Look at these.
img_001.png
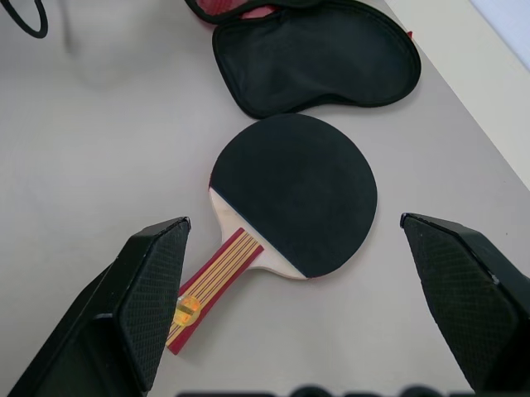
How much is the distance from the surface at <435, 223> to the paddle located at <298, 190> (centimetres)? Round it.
19 cm
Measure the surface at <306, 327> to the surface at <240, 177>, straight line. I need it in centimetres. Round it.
13 cm
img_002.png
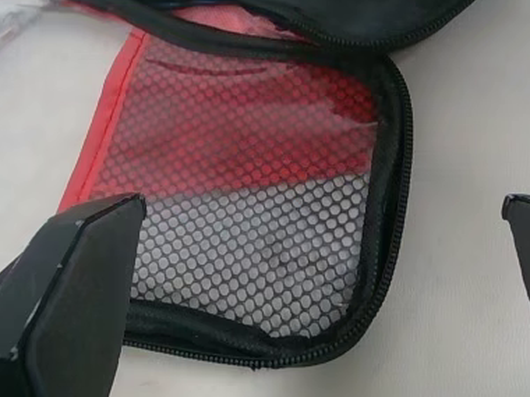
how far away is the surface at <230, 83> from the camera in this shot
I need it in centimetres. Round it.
21 cm
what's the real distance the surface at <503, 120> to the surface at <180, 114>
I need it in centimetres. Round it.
12 cm
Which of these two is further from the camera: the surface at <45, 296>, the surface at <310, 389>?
the surface at <310, 389>
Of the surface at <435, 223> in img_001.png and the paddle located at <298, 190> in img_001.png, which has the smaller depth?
the surface at <435, 223> in img_001.png
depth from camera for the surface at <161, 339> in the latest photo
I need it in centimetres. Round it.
18 cm
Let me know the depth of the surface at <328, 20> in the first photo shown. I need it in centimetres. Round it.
40 cm
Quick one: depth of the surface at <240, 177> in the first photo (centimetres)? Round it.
27 cm
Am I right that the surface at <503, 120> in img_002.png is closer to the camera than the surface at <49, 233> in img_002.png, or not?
no
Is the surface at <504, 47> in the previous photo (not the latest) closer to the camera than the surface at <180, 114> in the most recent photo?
no
